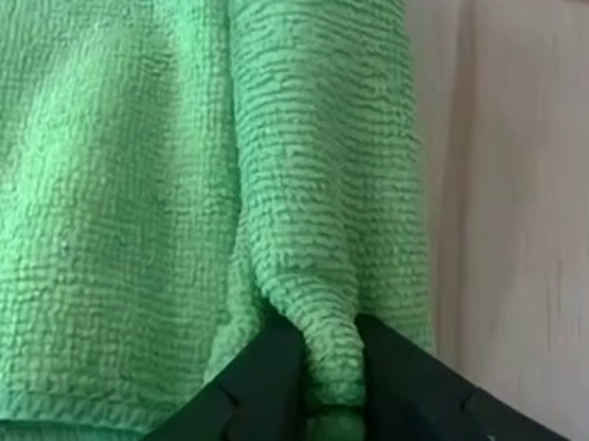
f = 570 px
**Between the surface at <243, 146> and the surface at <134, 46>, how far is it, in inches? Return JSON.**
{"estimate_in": 1.5}

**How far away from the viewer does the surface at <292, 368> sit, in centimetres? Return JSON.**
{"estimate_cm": 8.0}

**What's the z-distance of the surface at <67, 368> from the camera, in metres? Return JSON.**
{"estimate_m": 0.095}

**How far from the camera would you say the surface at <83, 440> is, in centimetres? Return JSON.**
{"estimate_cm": 10.0}

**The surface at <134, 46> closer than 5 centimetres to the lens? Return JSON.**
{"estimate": false}

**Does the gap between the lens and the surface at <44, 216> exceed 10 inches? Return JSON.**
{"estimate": false}

